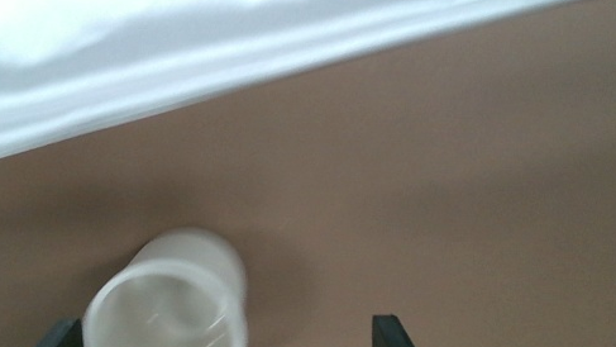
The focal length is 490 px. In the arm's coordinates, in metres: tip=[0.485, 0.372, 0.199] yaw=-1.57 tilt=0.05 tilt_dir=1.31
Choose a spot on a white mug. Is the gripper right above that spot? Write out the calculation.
White mug: pixel (167, 332)
Where the gripper would land: (258, 198)
Gap right in the image ~ -0.066 m
Gap up in the image ~ -0.094 m
Image right, in the arm's axes = (cos(yaw), sin(yaw)) = (cos(-1.57), sin(-1.57)) = (0.001, -1.000)
Image up, in the arm's axes = (-sin(yaw), cos(yaw)) = (1.000, 0.001)
Move = gap right * image right + gap up * image up = -0.066 * (0.001, -1.000) + (-0.094) * (1.000, 0.001) = (-0.094, 0.066) m
Target = tip + move = (0.485, 0.372) + (-0.094, 0.066) = (0.391, 0.438) m
Distance to move = sqrt((-0.094)**2 + 0.066**2) = 0.115 m
Lined up (within 0.02 m)? 0.115 >= 0.02, so no
